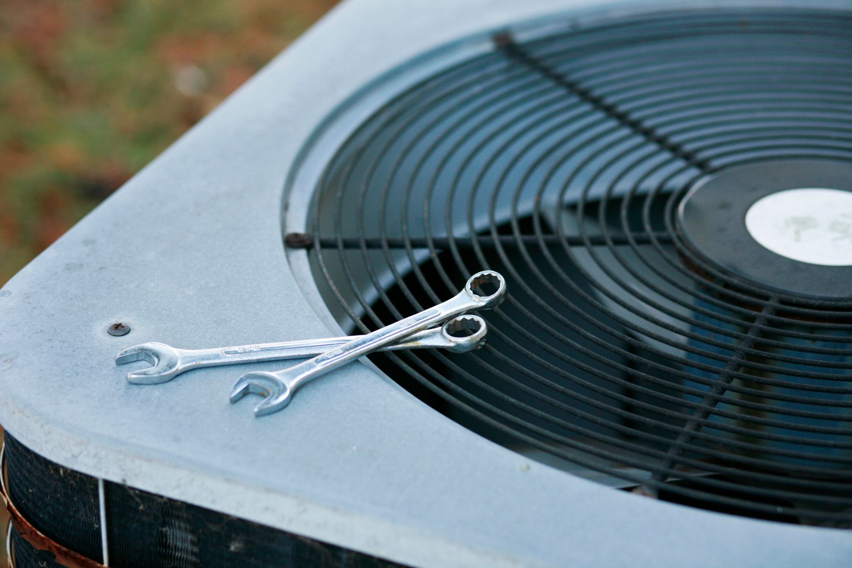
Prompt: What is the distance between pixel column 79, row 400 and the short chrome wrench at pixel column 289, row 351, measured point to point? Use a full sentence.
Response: Between pixel column 79, row 400 and the short chrome wrench at pixel column 289, row 351, the distance is 93 millimetres.

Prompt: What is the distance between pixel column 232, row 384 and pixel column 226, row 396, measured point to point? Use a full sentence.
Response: Between pixel column 232, row 384 and pixel column 226, row 396, the distance is 8 millimetres.

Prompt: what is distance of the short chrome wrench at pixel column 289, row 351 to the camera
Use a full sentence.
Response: The short chrome wrench at pixel column 289, row 351 sits 608 millimetres from the camera.

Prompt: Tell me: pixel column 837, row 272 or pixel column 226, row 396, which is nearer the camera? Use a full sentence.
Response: Between pixel column 837, row 272 and pixel column 226, row 396, the lens is nearest to pixel column 226, row 396.

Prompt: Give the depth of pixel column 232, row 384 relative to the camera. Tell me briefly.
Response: Pixel column 232, row 384 is at a depth of 599 millimetres.

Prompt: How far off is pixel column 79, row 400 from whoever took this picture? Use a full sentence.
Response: Along the camera's viewing axis, pixel column 79, row 400 is 587 millimetres out.

